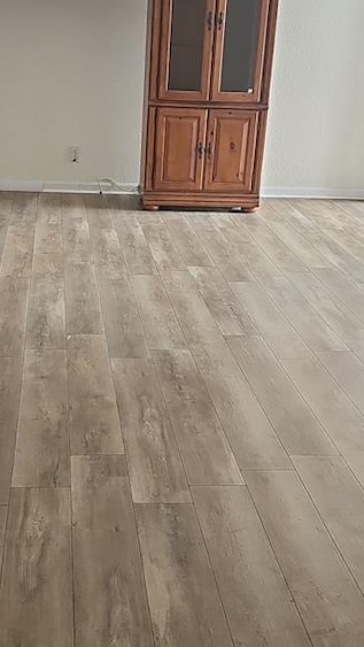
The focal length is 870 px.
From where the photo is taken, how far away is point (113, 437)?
9.48 ft

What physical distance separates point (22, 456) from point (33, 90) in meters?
4.42

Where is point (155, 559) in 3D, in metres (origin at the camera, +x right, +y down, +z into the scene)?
(-0.07, 0.61, 2.24)

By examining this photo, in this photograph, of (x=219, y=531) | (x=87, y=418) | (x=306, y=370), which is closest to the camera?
(x=219, y=531)

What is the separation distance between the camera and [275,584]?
2175 millimetres

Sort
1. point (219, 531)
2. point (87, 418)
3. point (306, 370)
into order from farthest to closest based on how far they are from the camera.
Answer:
point (306, 370) > point (87, 418) > point (219, 531)

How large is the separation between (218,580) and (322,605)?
10.2 inches

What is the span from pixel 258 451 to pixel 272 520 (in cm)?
42

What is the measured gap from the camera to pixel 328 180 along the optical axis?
714 centimetres

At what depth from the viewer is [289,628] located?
6.61 feet

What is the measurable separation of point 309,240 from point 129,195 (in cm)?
163

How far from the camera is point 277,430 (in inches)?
119

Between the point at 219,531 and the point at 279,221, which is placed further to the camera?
the point at 279,221

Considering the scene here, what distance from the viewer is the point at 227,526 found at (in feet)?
7.94

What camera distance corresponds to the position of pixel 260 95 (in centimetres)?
625

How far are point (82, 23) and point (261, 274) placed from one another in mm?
2668

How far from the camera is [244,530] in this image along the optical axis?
2.41 meters

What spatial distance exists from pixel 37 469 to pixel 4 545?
1.36ft

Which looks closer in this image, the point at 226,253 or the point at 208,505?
the point at 208,505

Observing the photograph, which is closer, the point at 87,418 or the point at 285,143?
the point at 87,418

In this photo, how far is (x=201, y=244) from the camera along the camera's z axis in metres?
5.49

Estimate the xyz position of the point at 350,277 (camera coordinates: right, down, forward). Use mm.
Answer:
(945, -253, 4997)

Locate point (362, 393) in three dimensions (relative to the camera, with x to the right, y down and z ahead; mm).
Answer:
(695, 274, 3414)
